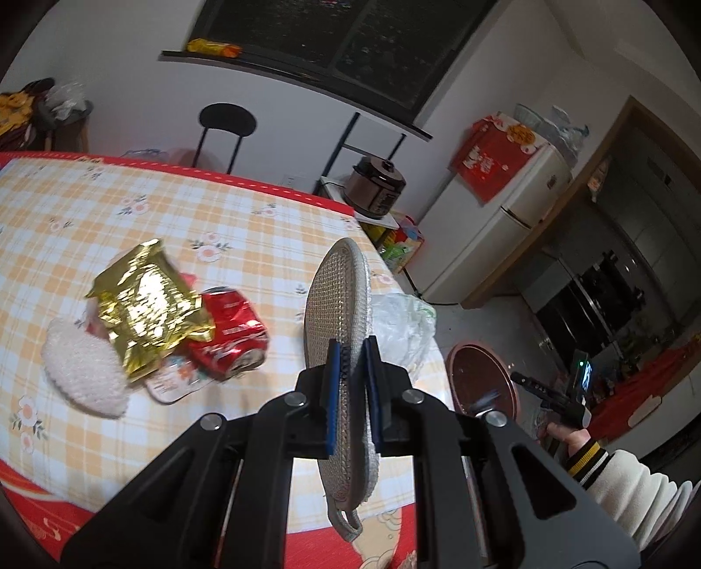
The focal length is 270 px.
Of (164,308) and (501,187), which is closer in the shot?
(164,308)

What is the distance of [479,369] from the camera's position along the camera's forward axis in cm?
61.5

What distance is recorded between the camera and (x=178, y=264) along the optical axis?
1.110 feet

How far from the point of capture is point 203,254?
0.37 meters

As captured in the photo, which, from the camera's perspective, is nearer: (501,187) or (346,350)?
(346,350)

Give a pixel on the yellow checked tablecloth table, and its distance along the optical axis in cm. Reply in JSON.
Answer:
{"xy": [132, 210], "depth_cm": 34.5}

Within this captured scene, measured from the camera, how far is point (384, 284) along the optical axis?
49.7 centimetres

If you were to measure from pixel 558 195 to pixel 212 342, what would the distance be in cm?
197.2

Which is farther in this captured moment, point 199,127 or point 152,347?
point 199,127

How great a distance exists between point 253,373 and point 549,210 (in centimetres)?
196.0

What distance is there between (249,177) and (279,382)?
134.3cm

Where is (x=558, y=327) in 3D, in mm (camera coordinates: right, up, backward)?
(2431, -554, -2437)

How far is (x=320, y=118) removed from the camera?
1216 millimetres

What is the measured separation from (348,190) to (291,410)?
53.47 inches

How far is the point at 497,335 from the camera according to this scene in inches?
82.24

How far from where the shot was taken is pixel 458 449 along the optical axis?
5.6 cm

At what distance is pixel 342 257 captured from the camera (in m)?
0.14

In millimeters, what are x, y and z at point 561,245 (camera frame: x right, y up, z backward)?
(2783, 457, -2755)
